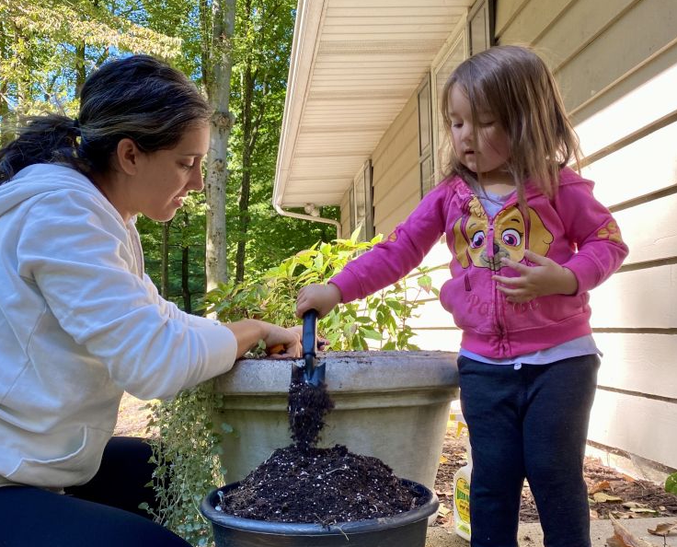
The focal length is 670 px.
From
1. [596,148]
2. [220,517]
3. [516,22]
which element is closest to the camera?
[220,517]

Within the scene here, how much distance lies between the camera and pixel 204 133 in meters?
1.62

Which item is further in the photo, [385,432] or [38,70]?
[38,70]

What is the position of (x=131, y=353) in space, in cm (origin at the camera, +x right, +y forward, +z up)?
(-39, 127, -15)

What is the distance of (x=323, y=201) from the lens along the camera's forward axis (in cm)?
1376

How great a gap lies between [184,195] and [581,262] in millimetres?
974

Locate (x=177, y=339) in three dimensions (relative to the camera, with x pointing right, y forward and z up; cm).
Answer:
(-31, 131, -13)

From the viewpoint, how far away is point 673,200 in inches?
98.6

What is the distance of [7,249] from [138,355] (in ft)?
1.24

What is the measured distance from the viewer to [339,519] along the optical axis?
112 cm

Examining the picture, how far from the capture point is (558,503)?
1543mm

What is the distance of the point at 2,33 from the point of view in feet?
43.4

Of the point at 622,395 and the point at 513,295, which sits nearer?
the point at 513,295

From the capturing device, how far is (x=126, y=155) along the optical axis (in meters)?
1.54

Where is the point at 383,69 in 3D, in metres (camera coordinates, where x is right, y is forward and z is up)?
(0.43, 6.54, 1.97)

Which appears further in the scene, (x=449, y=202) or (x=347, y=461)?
(x=449, y=202)

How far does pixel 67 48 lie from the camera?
1245 cm

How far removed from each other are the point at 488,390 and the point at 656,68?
1634 millimetres

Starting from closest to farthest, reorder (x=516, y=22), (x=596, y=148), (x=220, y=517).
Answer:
(x=220, y=517)
(x=596, y=148)
(x=516, y=22)

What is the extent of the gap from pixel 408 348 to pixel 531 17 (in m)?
2.39

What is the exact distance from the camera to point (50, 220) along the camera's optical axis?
4.35 ft

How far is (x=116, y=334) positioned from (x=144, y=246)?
1921cm

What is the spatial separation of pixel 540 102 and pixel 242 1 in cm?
1762
